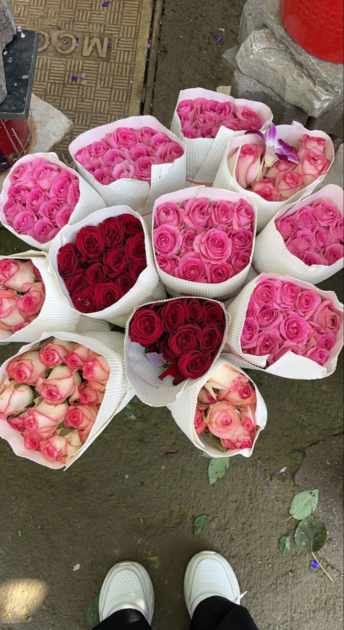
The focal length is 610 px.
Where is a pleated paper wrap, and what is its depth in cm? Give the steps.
Location: (142, 282)
Edges: (75, 226), (141, 302)
Apparent size = sqrt((141 - 75)**2 + (302 - 226)**2) = 101 px
Real size ~ 16.6 cm
Depth = focal length * real size / apparent size = 610 * 16.6 / 101 = 100.3 cm
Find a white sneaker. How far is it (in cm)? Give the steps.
Location: (209, 579)
Edges: (184, 588), (234, 573)
Apparent size = sqrt((234 - 184)**2 + (588 - 573)**2) = 52 px
Real size ~ 11.2 cm
Depth = focal length * real size / apparent size = 610 * 11.2 / 52 = 131.4 cm
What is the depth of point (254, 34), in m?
1.124
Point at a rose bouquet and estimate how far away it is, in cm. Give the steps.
Location: (275, 166)
Edges: (214, 185), (332, 148)
Apparent size = sqrt((332 - 214)**2 + (185 - 148)**2) = 124 px
Real size ~ 21.0 cm
Depth = focal length * real size / apparent size = 610 * 21.0 / 124 = 103.3 cm
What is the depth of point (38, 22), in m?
1.591
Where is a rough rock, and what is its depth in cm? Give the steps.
Location: (267, 97)
Edges: (233, 78), (305, 122)
Apparent size = sqrt((305 - 233)**2 + (122 - 78)**2) = 84 px
Real size ~ 16.9 cm
Depth = focal length * real size / apparent size = 610 * 16.9 / 84 = 122.7 cm
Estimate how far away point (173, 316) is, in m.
0.966
